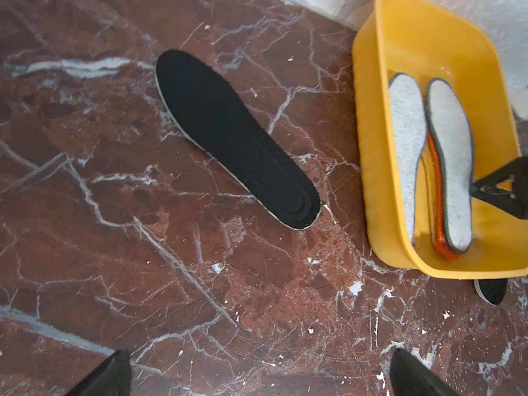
Operator: If the photo were cut along a vertical line running between the black insole at pixel column 233, row 140 and the orange insole at pixel column 436, row 196, which piece would hold the orange insole at pixel column 436, row 196, the right or left one?
Robot: Right.
Operator: Packing a shelf left to right in the order shown in the photo, does the orange insole at pixel column 436, row 196 go in before or after the black insole at pixel column 233, row 140?
Robot: After.
